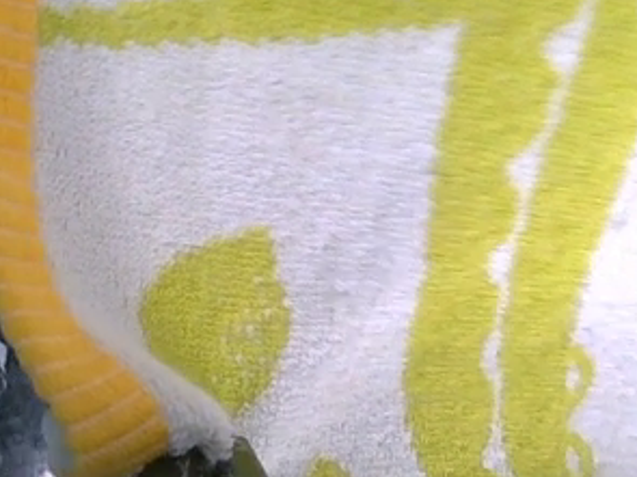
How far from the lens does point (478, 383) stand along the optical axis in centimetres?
18.0

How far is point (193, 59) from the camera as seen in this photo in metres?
0.138

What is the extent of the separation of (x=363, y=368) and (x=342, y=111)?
5.0cm

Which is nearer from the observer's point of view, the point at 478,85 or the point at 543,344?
the point at 478,85

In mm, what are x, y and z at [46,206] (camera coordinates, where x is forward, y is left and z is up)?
(135, 44, 5)

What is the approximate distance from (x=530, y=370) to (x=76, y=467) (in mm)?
100

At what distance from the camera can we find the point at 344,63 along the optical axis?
0.490ft

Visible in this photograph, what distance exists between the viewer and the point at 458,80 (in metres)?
0.159

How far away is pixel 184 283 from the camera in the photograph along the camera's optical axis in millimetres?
148

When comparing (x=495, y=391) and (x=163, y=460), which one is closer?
(x=163, y=460)

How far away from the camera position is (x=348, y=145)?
15.4 cm

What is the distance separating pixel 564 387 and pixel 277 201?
8.4 cm

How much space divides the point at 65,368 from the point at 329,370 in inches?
2.08

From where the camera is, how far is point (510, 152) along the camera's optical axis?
0.555 ft

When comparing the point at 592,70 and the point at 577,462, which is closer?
the point at 592,70

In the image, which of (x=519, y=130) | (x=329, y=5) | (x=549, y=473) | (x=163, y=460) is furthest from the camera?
(x=549, y=473)

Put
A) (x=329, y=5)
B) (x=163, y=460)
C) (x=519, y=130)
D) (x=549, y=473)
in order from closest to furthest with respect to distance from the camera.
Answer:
(x=163, y=460)
(x=329, y=5)
(x=519, y=130)
(x=549, y=473)

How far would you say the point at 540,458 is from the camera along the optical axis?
0.630ft

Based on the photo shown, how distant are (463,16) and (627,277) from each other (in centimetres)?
7.2

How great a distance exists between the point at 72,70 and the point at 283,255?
0.049m

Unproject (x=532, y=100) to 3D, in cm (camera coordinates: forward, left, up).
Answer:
(16.7, -4.0, 2.5)

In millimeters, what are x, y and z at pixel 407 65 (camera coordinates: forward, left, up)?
(154, -15, 30)

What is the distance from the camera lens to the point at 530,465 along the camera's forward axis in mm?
191
